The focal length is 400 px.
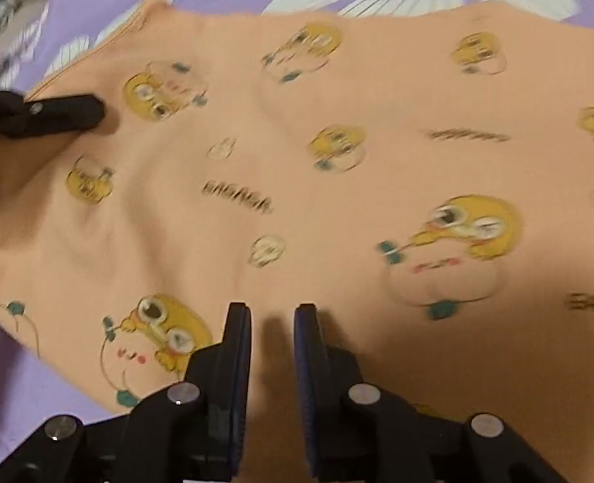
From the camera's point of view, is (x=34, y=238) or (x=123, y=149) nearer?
(x=34, y=238)

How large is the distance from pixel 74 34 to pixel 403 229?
0.443 metres

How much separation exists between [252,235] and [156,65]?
0.445 ft

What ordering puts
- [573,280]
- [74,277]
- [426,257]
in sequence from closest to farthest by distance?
[573,280]
[426,257]
[74,277]

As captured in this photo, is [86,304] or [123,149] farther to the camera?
[123,149]

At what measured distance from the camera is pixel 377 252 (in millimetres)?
132

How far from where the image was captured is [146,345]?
130 millimetres

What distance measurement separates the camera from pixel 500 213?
0.398 feet

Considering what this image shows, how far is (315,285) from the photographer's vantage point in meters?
0.133

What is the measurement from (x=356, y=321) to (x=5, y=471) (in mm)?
102

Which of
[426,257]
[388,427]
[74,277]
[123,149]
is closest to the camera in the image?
[388,427]

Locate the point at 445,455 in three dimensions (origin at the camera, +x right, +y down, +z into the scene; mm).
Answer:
(30, 42, 68)

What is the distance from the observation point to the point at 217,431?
2.85 inches

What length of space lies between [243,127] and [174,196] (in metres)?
0.049

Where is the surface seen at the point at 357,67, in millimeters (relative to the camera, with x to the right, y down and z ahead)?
(31, -85, 183)

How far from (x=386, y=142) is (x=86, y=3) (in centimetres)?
44.5

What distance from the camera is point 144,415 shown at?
0.227 ft

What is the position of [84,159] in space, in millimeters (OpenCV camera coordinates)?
(-104, -39, 174)

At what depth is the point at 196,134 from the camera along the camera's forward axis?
190mm

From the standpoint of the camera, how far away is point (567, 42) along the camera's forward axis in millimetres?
145

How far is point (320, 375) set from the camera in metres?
0.087

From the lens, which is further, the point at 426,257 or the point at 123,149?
the point at 123,149
